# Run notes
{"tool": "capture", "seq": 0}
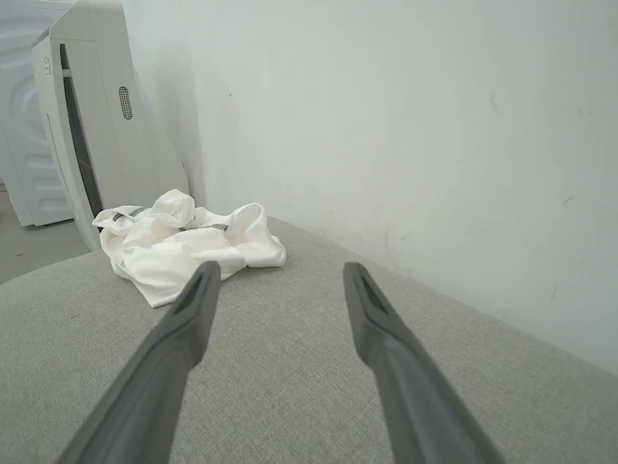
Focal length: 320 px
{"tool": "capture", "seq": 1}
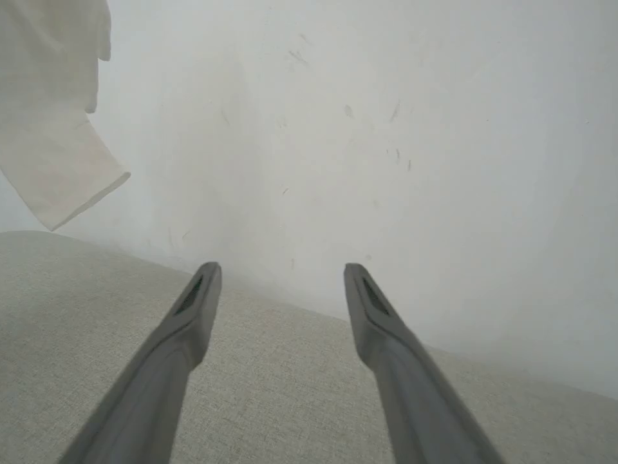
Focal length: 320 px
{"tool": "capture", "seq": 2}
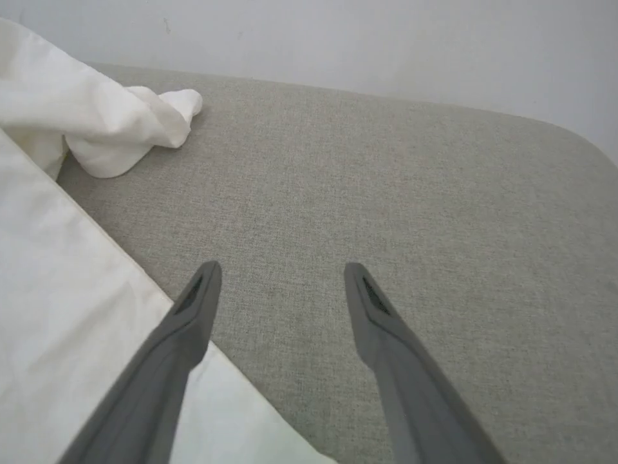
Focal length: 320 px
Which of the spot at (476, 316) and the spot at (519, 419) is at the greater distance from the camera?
the spot at (476, 316)
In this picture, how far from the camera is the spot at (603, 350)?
approx. 0.191 metres
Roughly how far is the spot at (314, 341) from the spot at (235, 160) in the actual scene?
approx. 0.146 metres
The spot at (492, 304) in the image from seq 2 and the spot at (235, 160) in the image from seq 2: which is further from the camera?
the spot at (235, 160) in the image from seq 2
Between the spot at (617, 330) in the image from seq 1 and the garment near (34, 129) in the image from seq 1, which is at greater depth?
the spot at (617, 330) in the image from seq 1
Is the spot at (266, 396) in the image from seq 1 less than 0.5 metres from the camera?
yes
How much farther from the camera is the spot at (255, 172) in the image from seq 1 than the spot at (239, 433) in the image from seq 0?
0.314 metres
